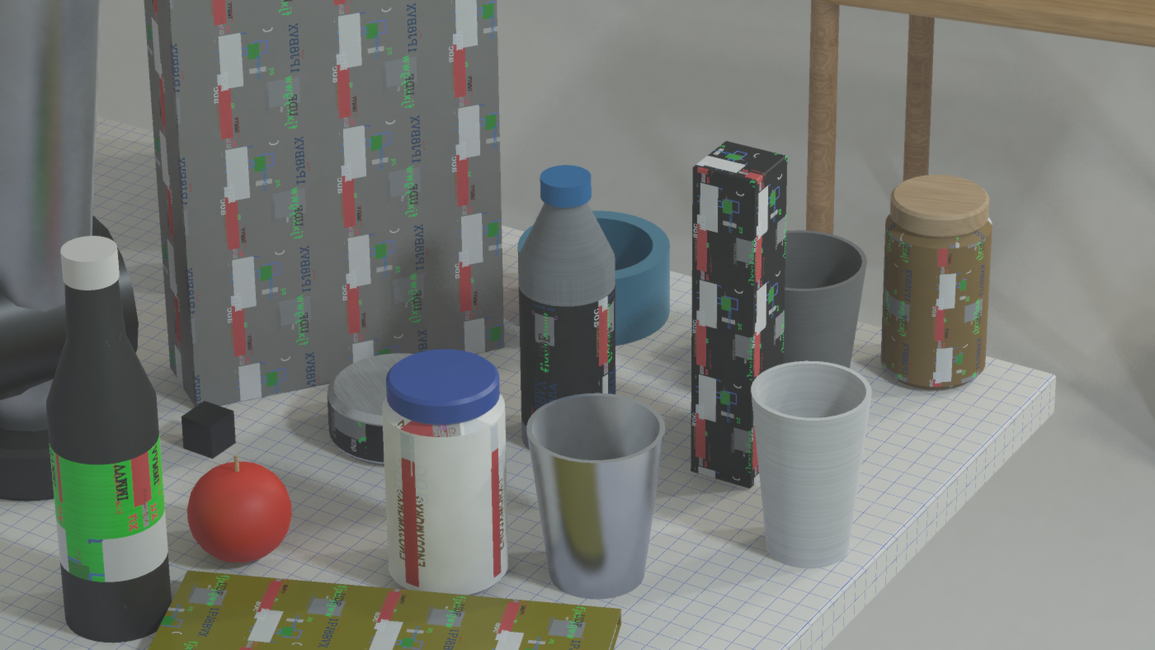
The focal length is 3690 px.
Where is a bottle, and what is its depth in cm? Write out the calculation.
Pixel: (106, 460)
Opposite edges: (49, 443), (158, 435)
Span in pixels = sqrt((158 - 49)**2 + (443 - 435)**2) = 109 px
Physical span ~ 5.9 cm
Depth = focal length * physical span / span in pixels = 3690 * 5.9 / 109 = 199.7 cm
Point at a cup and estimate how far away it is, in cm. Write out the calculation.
Pixel: (809, 458)
Opposite edges: (811, 361), (811, 567)
Span in pixels = 567 - 361 = 206 px
Physical span ~ 11.8 cm
Depth = focal length * physical span / span in pixels = 3690 * 11.8 / 206 = 211.4 cm
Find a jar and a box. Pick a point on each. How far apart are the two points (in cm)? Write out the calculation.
Jar: pixel (936, 282), depth ~ 224.6 cm
Box: pixel (734, 302), depth ~ 213.3 cm
Gap in the image plane ~ 12.8 cm
Depth gap = 224.6 - 213.3 = 11.3 cm
Total distance = sqrt(gap in the image plane**2 + depth gap**2) = sqrt(12.8**2 + 11.3**2) = 17.1 cm
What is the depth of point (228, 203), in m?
2.217
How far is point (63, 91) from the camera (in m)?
2.042
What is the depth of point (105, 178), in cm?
255.9
